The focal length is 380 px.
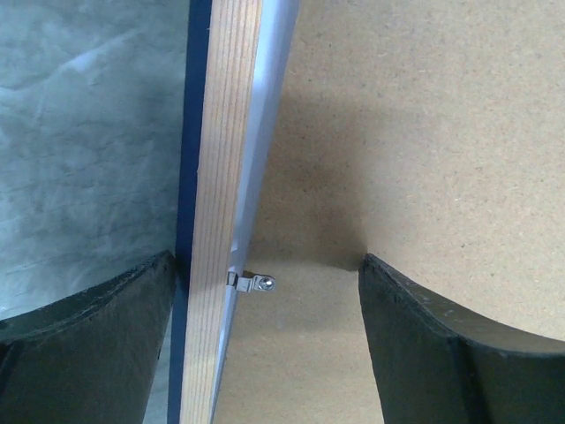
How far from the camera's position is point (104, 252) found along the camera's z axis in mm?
137

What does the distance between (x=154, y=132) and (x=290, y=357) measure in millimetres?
127

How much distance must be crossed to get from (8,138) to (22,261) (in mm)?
42

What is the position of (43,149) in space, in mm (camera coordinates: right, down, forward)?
(-71, -19, 112)

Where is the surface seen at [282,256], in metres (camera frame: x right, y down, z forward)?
(0.000, 0.019, 0.163)

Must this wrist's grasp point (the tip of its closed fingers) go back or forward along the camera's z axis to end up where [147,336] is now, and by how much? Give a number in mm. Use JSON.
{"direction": "back", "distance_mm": 31}

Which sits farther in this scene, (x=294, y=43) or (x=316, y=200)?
(x=316, y=200)

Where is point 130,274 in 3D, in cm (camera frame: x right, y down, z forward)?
(-4.6, 1.9, 11.4)

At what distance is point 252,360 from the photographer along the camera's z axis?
18.7 centimetres

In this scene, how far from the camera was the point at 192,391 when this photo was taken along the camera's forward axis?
0.170 meters

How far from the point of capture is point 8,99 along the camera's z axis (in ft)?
0.337

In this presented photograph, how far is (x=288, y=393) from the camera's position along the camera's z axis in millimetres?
202

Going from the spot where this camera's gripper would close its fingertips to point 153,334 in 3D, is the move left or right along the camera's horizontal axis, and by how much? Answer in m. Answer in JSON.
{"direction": "left", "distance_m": 0.036}

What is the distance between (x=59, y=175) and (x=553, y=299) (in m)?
0.243

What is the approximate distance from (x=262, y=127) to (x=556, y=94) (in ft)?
0.410

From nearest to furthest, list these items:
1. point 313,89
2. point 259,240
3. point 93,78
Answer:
1. point 93,78
2. point 313,89
3. point 259,240

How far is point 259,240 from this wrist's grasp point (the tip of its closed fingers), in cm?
1.0

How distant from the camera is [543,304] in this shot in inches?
8.14

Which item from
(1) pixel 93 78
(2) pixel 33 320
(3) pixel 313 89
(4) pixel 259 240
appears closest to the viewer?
(2) pixel 33 320

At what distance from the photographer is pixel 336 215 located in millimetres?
159

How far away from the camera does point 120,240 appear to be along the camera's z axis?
0.451 ft

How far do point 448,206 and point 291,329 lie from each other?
92 mm

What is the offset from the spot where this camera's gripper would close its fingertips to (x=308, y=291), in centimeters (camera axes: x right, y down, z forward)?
(1.8, 1.8, 2.5)

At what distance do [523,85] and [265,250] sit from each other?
124 millimetres

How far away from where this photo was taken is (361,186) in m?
0.156

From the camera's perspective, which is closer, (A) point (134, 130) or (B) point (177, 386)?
(A) point (134, 130)
